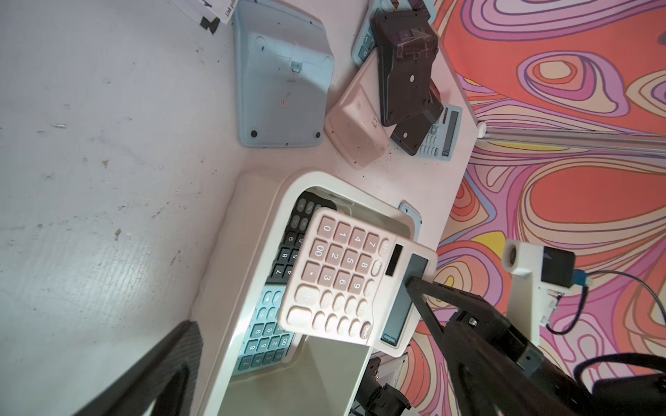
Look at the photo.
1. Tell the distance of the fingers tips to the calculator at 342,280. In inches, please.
5.5 inches.
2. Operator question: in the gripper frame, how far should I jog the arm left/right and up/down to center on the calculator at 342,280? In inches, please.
Right by 0.3 inches, then down by 3.2 inches.
